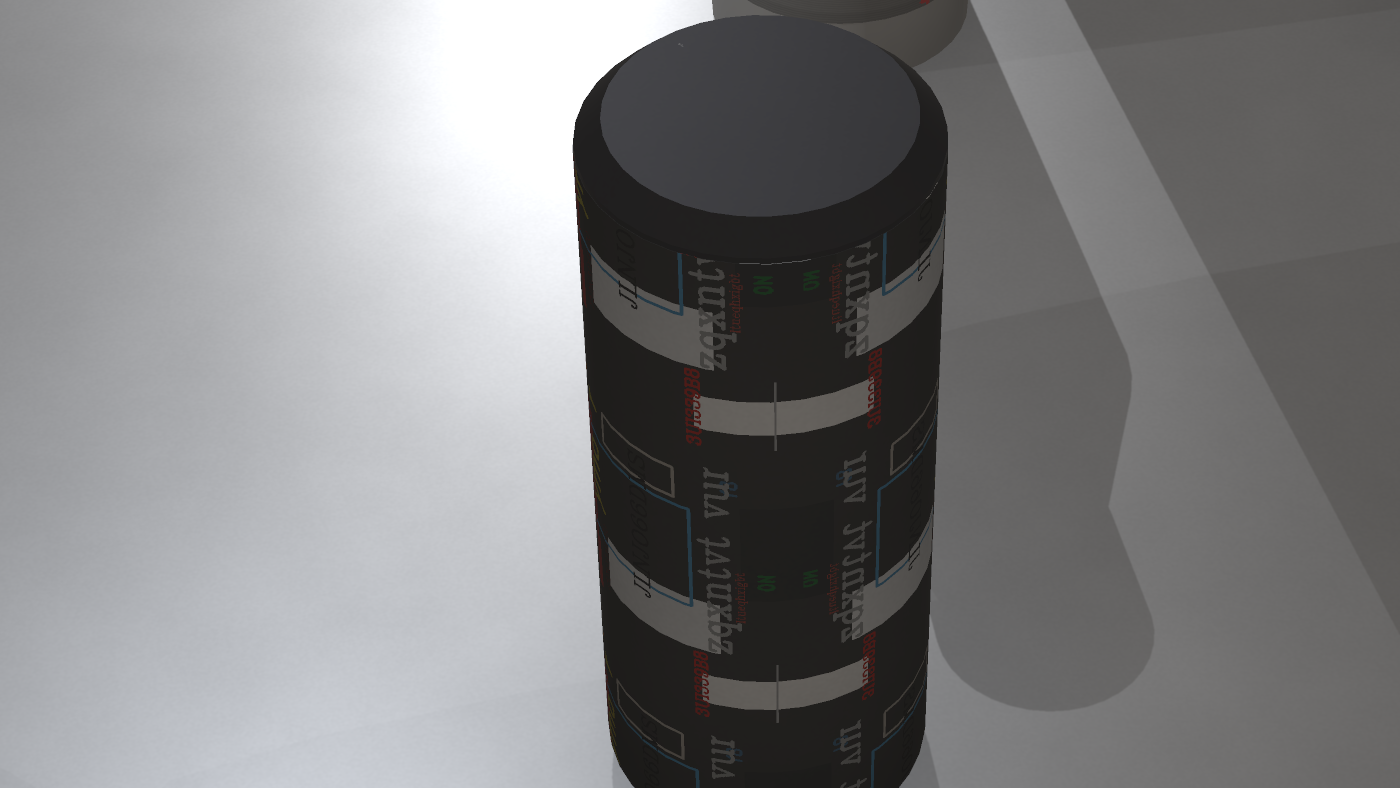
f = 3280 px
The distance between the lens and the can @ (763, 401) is 46.3 cm.
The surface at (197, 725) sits 55.7 cm from the camera.
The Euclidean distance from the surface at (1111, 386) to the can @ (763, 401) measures 16.5 cm.
